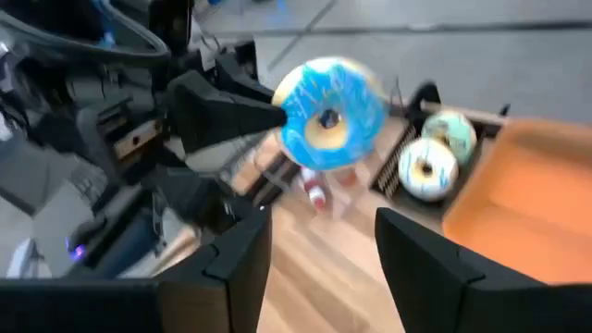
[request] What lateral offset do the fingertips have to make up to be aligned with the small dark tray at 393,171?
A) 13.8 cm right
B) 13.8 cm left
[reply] A
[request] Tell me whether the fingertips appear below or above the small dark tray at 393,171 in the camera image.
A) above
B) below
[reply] B
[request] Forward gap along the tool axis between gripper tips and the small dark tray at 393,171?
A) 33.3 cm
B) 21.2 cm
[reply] A
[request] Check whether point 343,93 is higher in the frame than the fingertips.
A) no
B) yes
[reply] B
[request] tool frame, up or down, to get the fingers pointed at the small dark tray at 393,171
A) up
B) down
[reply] B
